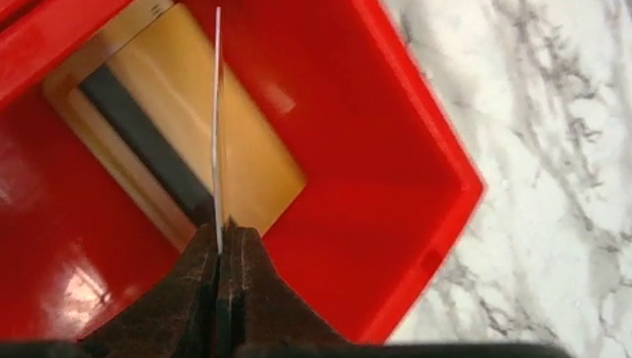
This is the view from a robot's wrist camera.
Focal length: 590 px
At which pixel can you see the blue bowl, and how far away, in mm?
I can't spot any blue bowl.
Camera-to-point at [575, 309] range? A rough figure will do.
About 374 millimetres
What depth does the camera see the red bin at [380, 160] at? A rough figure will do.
About 196 millimetres
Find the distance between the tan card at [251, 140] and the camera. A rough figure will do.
About 218 millimetres
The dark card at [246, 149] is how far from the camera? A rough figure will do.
There isn't a dark card in this view.
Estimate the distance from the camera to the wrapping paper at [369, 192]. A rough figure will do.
No wrapping paper in view, so I can't say.
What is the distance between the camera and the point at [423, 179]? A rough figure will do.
About 189 millimetres
